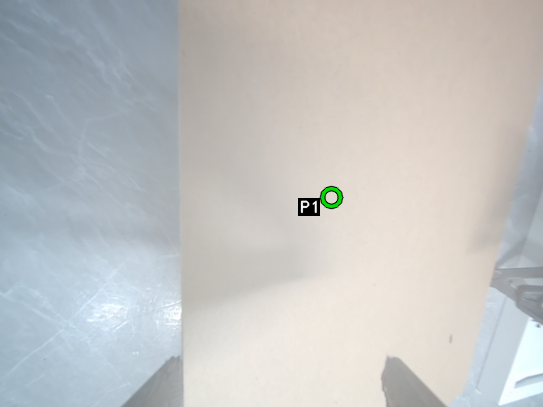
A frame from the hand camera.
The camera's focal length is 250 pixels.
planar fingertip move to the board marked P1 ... Right: 2.3 cm, up: 4.5 cm
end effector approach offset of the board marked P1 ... 5.7 cm
